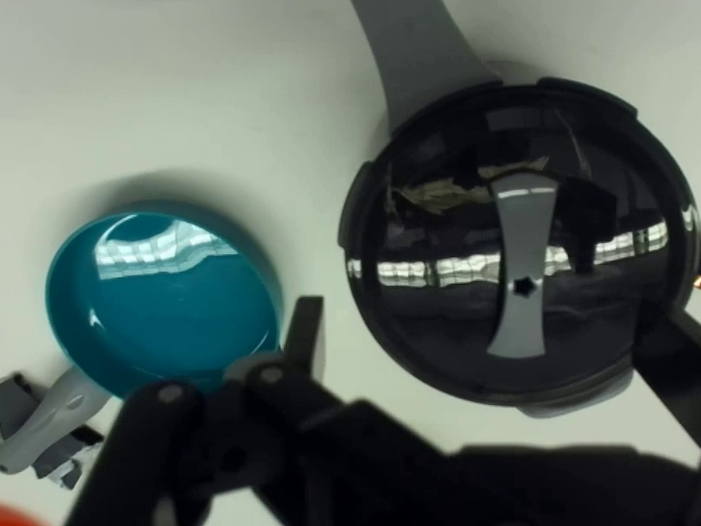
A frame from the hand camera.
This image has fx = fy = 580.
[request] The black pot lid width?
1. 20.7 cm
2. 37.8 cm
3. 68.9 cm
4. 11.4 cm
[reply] 4.
